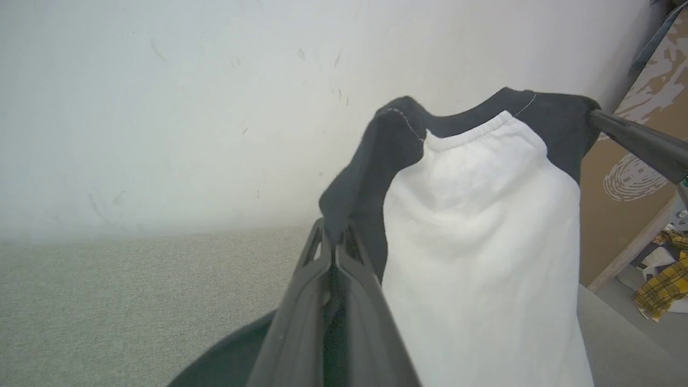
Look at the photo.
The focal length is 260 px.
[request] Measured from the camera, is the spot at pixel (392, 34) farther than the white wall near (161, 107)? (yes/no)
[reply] yes
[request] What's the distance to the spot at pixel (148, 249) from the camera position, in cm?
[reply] about 33.8cm
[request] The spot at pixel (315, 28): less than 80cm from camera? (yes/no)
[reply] yes
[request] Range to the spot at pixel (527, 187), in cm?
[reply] about 19.3cm
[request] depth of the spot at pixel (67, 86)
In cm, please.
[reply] about 32.1cm
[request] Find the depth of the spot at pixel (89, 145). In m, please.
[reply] about 0.367m
